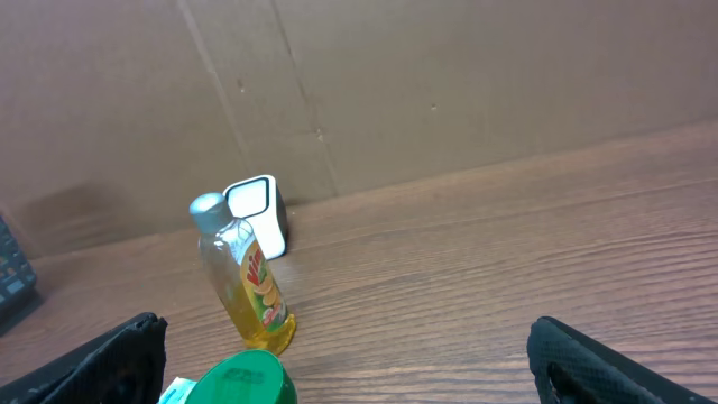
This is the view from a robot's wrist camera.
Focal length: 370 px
Question: What is the forward (approach-axis) distance from the jaw tips to the bottle located at <242, 281>?
Answer: Estimated 18.8 centimeters.

Question: What is the forward (approach-axis) distance from the jaw tips to the green-lidded jar located at <248, 380>?
Answer: Estimated 8.7 centimeters.

Question: Please state the horizontal and vertical adjustment that aligns the gripper's axis with the green-lidded jar located at <248, 380>.
Answer: Translate 6.8 centimeters to the left and 12.6 centimeters down.

Question: sideways offset the bottle located at <242, 281> vs gripper
Answer: 10.0 centimeters to the left or so.

